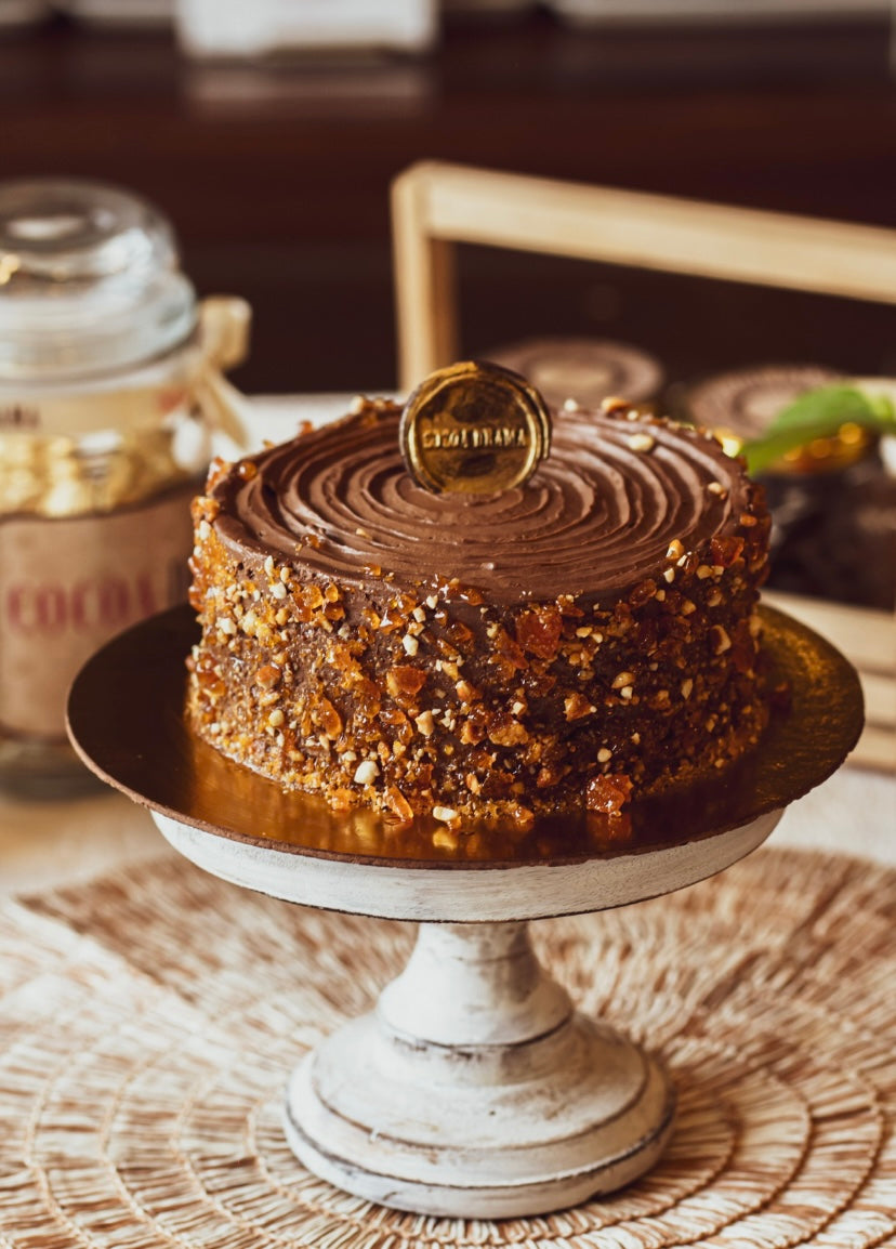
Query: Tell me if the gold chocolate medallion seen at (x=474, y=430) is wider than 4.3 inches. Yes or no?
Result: No.
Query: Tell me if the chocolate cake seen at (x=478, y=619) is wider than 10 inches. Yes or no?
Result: No.
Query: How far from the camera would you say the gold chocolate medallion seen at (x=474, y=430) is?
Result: 37.6 inches.
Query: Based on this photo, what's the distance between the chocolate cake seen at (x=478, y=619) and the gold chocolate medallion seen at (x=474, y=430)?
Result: 3.1 inches.
